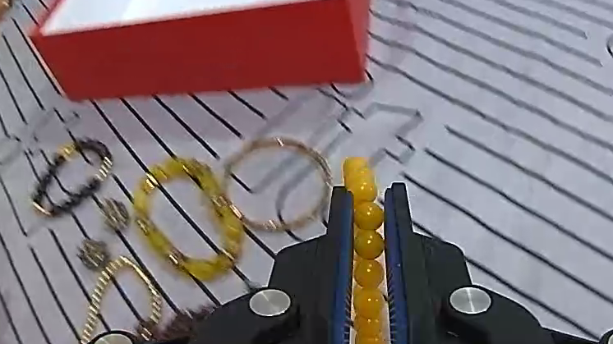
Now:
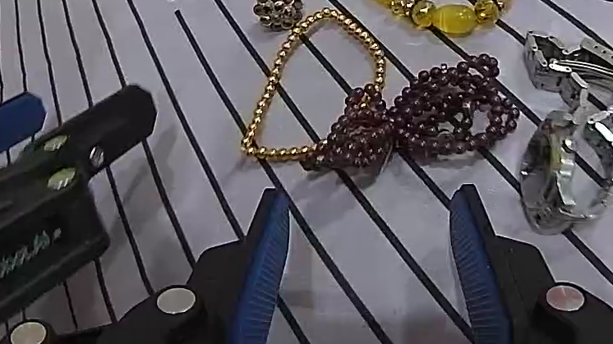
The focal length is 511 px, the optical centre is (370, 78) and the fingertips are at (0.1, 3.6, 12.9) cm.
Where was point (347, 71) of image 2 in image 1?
[139, 306]
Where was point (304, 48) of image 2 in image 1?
[113, 287]
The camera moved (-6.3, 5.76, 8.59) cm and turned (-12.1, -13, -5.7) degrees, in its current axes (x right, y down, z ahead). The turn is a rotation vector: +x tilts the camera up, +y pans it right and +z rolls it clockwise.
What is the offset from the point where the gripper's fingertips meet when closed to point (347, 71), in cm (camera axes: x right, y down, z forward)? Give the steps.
In image 1: (139, 306)
Lens distortion: too large to triangulate
Depth by eye ≈ 17.7 cm
Right of the camera = (x − centre x) × depth ÷ focal length = (347 − 370) × 17.7 ÷ 511 = -0.8 cm
Down from the camera = (y − centre y) × depth ÷ focal length = (71 − 78) × 17.7 ÷ 511 = -0.2 cm
Offset = (right, down, depth) − fingertips = (-0.8, -0.2, 17.7) − (0.1, 3.6, 12.9) = (-0.9, -3.8, 4.8) cm
Between the fingers? no
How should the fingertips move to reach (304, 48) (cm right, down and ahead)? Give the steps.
In image 1: (113, 287)
Lens distortion: too large to triangulate
Depth by eye ≈ 18.8 cm
Right of the camera = (x − centre x) × depth ÷ focal length = (304 − 370) × 18.8 ÷ 511 = -2.4 cm
Down from the camera = (y − centre y) × depth ÷ focal length = (48 − 78) × 18.8 ÷ 511 = -1.1 cm
Offset = (right, down, depth) − fingertips = (-2.4, -1.1, 18.8) − (0.1, 3.6, 12.9) = (-2.5, -4.7, 5.9) cm
Between the fingers? no
